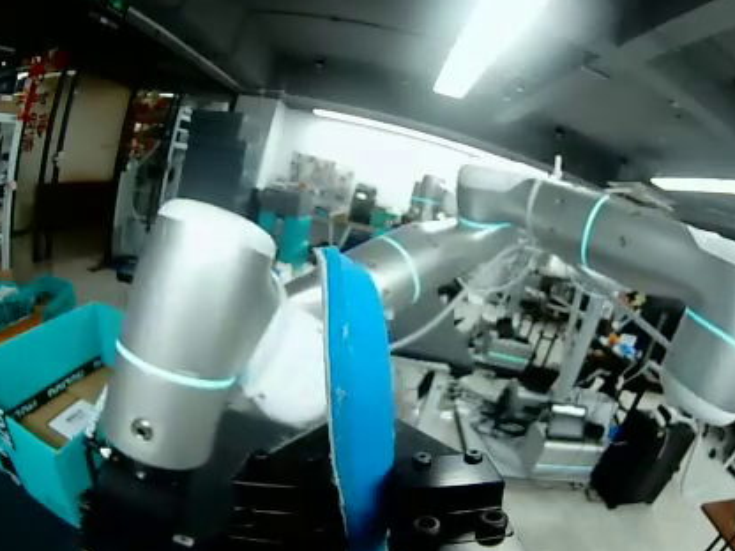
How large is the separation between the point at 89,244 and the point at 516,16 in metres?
4.49

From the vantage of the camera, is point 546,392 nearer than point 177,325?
No

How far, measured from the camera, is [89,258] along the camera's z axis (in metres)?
3.27

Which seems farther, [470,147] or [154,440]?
[470,147]

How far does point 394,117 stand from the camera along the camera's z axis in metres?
4.83

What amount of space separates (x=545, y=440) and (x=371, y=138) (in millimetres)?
4524

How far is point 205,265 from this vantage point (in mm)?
232

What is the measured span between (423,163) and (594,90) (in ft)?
9.07

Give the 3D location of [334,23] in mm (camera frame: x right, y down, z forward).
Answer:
(-339, -2652, 3271)

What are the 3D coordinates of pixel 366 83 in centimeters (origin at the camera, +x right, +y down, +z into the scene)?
(-1.0, -269.7, 476.6)

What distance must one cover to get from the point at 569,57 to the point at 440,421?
2.88 meters

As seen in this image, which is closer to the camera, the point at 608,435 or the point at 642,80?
the point at 608,435

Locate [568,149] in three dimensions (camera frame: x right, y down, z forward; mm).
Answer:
(2828, -1808, 4528)

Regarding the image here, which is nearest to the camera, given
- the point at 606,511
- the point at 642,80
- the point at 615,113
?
the point at 606,511

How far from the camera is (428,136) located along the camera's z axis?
4.96m

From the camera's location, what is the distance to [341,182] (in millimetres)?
5104

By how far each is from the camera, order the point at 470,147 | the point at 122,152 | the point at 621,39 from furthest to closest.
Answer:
1. the point at 470,147
2. the point at 122,152
3. the point at 621,39

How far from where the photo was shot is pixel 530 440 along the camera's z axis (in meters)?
1.72

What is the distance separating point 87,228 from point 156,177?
1.02 meters

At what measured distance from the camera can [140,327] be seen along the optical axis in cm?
22.0

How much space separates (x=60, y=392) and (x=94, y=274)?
10.449ft

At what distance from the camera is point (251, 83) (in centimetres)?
460.5

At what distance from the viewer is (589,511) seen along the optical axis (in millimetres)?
1485
